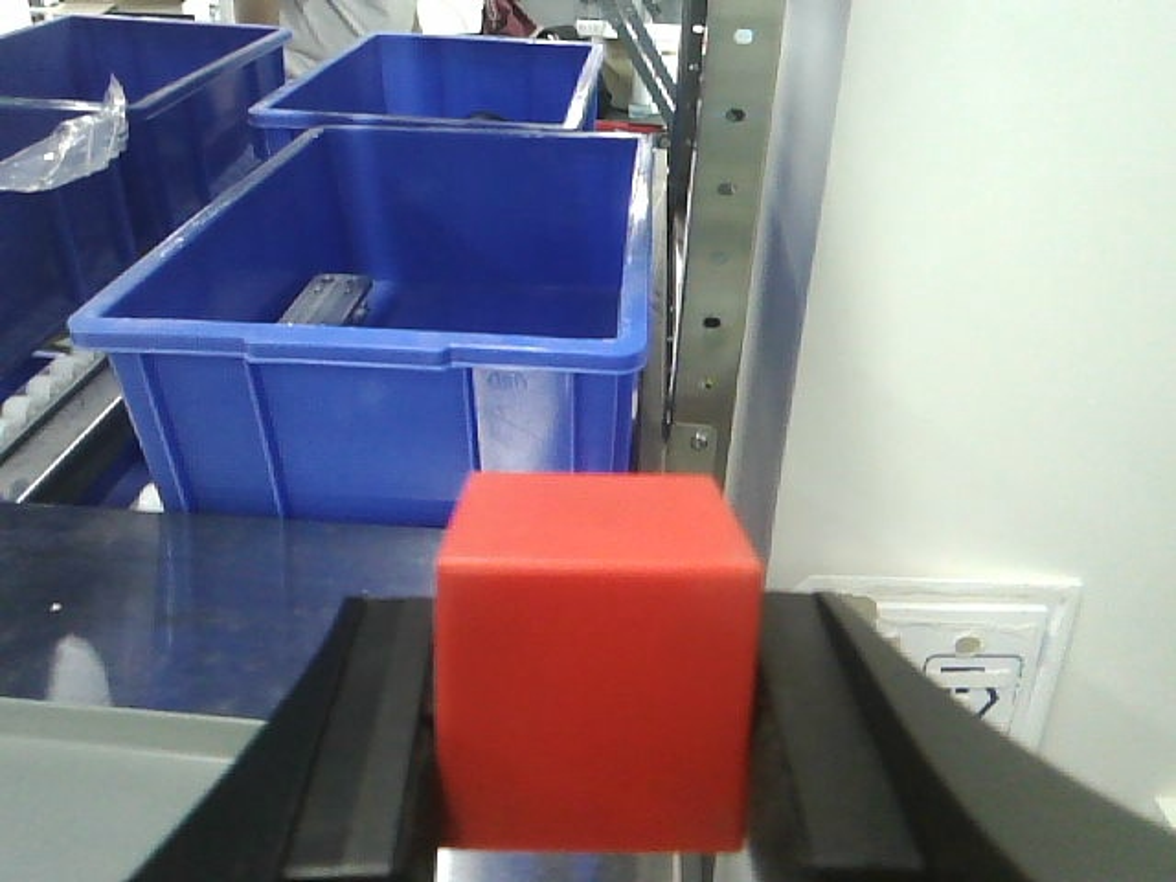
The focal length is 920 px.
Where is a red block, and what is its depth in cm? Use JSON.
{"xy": [598, 596], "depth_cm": 8.7}
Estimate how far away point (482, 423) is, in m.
0.57
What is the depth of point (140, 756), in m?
0.42
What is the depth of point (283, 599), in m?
0.54
